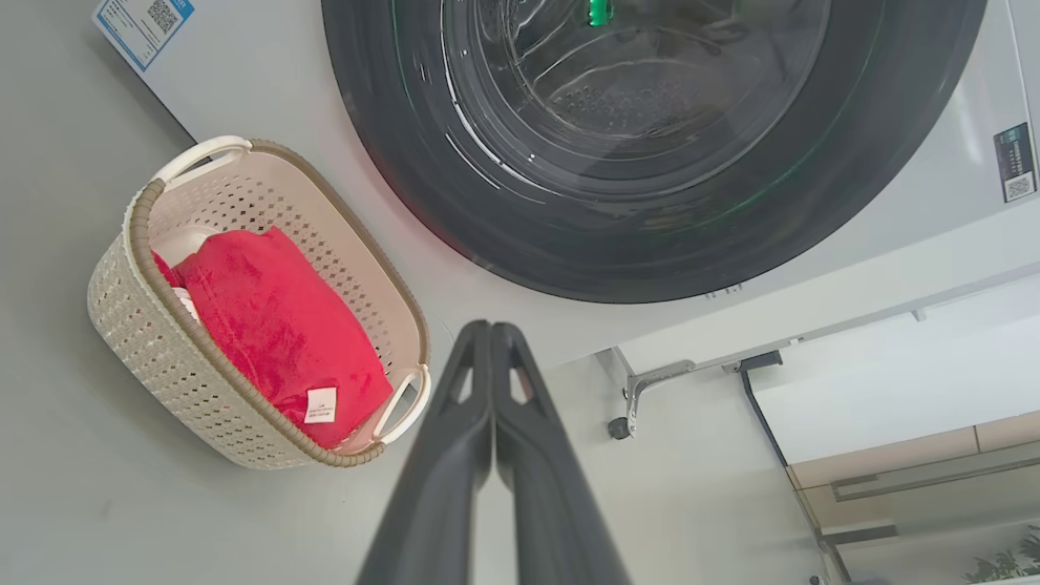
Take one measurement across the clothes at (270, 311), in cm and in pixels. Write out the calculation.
Physical size ≈ 20.0 cm
Opposite edges: (207, 238), (365, 422)
Size in pixels = √((365 − 207)² + (422 − 238)²) = 243 px
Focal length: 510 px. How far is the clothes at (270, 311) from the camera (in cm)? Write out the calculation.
Distance from the camera = focal length × physical size / size in pixels = 510 × 20.0 / 243 = 42.0 cm
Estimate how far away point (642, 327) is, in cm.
53.7
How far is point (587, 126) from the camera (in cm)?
48.2
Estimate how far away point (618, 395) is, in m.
1.374
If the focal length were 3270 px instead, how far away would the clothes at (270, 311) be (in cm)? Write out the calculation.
Distance from the camera = focal length × physical size / size in pixels = 3270 × 20.0 / 243 = 269.1 cm
